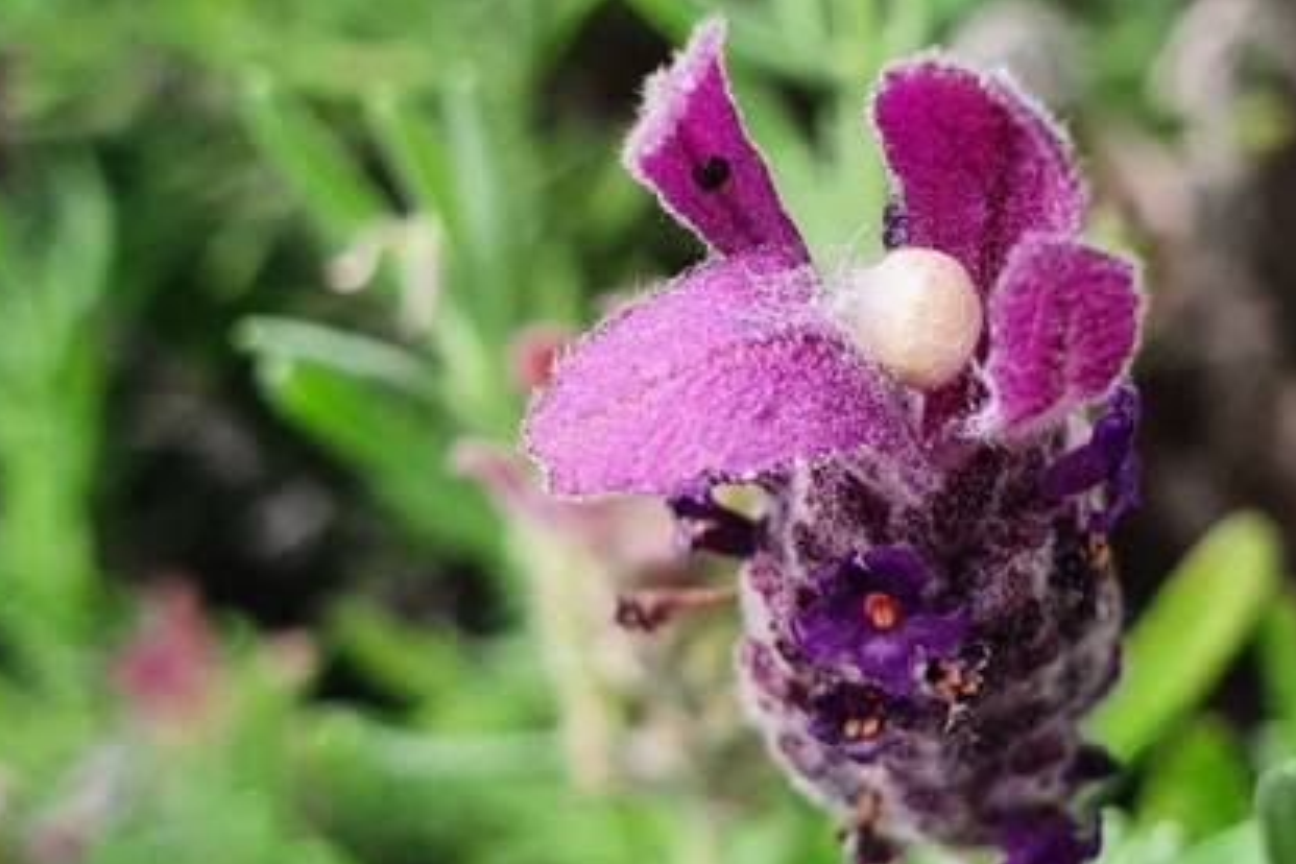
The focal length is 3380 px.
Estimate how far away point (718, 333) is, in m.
0.113
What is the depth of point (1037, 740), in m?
0.132
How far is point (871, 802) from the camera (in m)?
0.132
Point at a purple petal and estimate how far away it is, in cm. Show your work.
Pixel: (709, 386)
Edges: (524, 424), (862, 358)
Size in pixels = sqrt((862 - 524)^2 + (424 - 358)^2) = 344 px
Actual size: about 1.2 cm
Distance = focal length * actual size / size in pixels = 3380 * 1.2 / 344 = 11.8 cm
